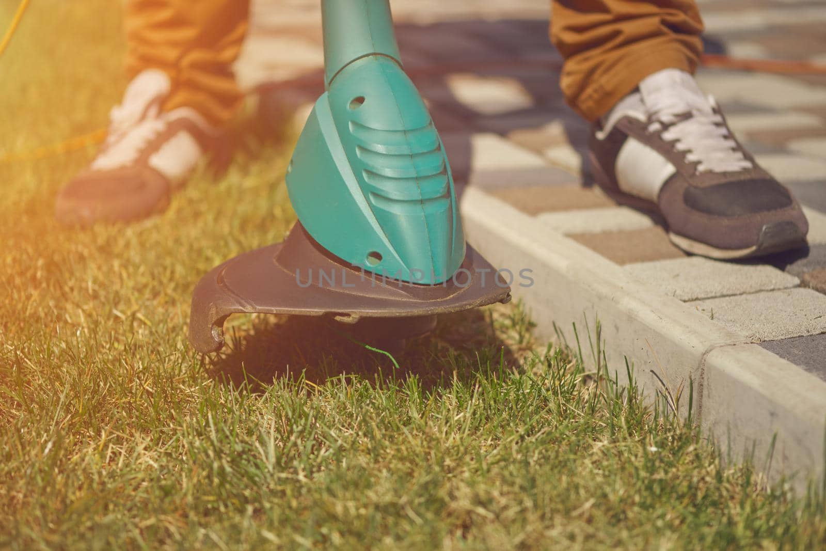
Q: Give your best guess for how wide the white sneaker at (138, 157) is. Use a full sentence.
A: The white sneaker at (138, 157) is roughly 3.9 in across.
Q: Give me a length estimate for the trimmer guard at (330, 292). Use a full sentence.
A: End to end, the trimmer guard at (330, 292) spans about 9.7 in.
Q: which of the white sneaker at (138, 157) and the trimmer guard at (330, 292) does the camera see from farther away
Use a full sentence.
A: Of the white sneaker at (138, 157) and the trimmer guard at (330, 292), the camera is farther from the white sneaker.
